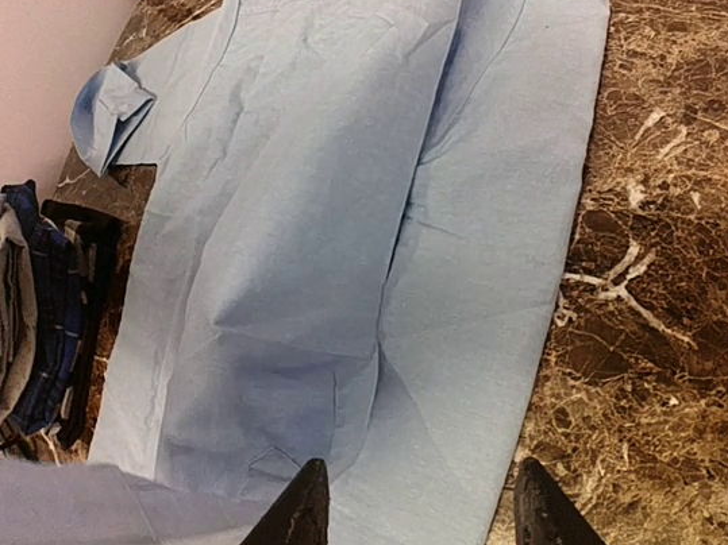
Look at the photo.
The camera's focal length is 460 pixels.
> fingertips to the blue cloth seen at 52,251, forward component along the approach axis only (millimeters)? Roughly is fine. Tell me briefly.
Something like 229 millimeters.
> Left or right of the gripper: the blue cloth seen at 52,251? Tell me briefly.
Left.
